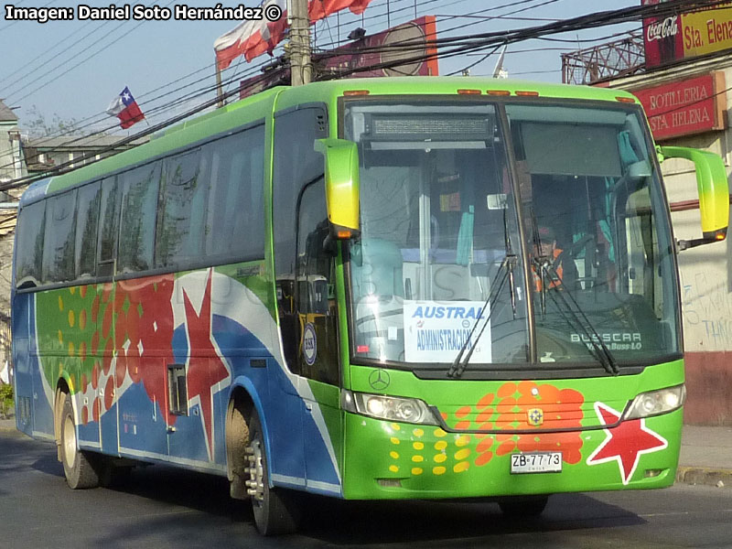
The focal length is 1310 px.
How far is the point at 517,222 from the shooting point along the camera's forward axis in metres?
8.48

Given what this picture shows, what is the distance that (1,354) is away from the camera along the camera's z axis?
1658 inches

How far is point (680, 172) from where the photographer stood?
715 inches

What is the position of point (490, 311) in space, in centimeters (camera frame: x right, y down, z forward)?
(79, 24, 834)

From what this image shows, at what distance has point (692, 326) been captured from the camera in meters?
18.1

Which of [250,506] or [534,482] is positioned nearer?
[534,482]

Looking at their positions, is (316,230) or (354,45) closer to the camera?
(316,230)

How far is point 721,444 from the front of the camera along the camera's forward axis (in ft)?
51.0

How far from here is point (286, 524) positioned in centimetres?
973

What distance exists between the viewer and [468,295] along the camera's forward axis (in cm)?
835

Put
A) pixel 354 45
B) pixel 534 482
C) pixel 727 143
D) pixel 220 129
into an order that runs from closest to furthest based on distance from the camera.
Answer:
pixel 534 482, pixel 220 129, pixel 727 143, pixel 354 45

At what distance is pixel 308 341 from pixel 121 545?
2.19m

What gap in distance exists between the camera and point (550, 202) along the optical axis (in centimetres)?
866

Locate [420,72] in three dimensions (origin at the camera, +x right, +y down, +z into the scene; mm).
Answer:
(1210, -4483, 29188)

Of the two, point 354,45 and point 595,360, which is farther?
point 354,45

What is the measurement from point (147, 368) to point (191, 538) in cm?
297

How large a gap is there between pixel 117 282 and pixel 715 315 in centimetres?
837

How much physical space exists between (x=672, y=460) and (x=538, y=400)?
3.68 ft

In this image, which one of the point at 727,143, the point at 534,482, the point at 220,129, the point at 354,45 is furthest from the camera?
the point at 354,45

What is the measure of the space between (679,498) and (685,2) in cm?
592

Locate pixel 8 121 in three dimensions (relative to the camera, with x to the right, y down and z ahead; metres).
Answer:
(-17.03, -7.30, 62.59)

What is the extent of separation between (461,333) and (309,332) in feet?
3.95

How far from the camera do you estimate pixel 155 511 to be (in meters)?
12.1
